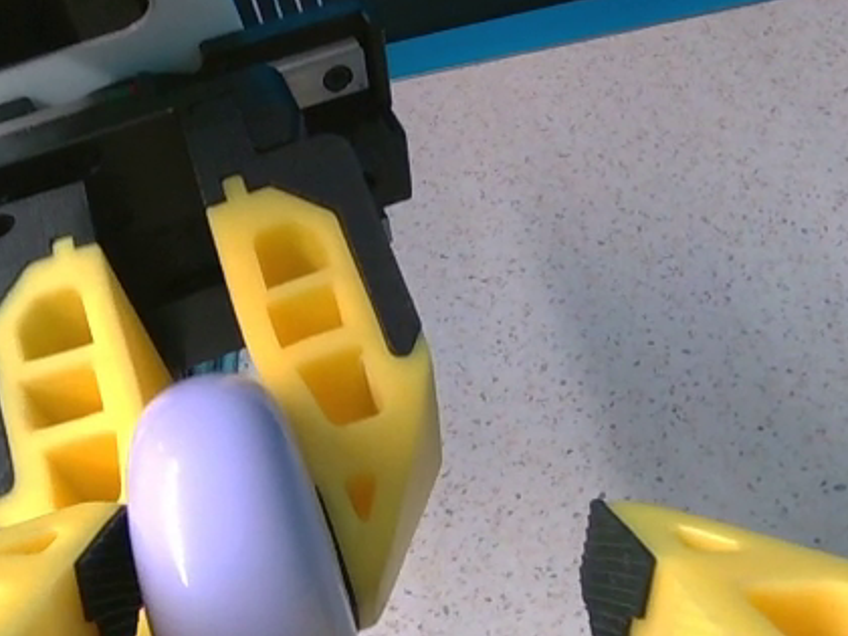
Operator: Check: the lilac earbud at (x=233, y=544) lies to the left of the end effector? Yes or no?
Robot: Yes.
